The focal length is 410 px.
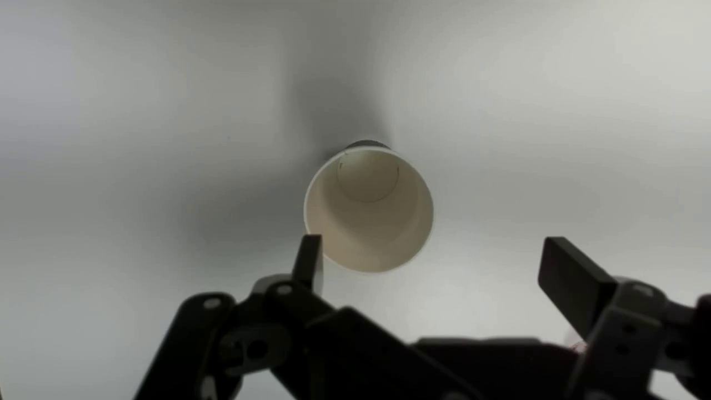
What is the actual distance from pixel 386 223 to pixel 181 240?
0.214 m

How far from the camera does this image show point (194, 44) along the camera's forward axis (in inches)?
14.15

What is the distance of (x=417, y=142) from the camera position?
1.259ft

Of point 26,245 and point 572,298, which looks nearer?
point 572,298

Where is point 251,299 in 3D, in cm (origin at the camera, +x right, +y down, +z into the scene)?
(-3.2, 2.9, 12.1)

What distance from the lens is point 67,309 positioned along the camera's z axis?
43.9cm

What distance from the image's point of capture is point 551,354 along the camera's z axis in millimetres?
93

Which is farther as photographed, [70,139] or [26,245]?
[26,245]

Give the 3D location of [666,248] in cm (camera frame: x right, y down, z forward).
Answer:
(31.2, 4.7, 41.3)

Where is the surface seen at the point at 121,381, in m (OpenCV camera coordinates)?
(-0.270, 0.206, 0.466)

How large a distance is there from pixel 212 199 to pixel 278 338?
314mm

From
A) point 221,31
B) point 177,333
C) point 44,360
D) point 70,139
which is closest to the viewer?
point 177,333

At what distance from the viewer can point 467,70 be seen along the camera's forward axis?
1.195ft

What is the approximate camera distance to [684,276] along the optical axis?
0.422 m

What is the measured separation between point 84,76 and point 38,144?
83 millimetres

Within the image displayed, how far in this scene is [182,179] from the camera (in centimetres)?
39.6

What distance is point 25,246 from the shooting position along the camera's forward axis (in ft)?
1.370

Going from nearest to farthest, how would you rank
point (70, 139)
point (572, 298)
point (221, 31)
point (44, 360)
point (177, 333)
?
1. point (177, 333)
2. point (572, 298)
3. point (221, 31)
4. point (70, 139)
5. point (44, 360)

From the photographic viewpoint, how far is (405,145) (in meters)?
0.385

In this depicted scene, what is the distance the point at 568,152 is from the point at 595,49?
3.63 inches

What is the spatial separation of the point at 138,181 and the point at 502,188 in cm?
35.4

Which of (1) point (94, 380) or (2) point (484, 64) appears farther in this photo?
(1) point (94, 380)

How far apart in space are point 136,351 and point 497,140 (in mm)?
446
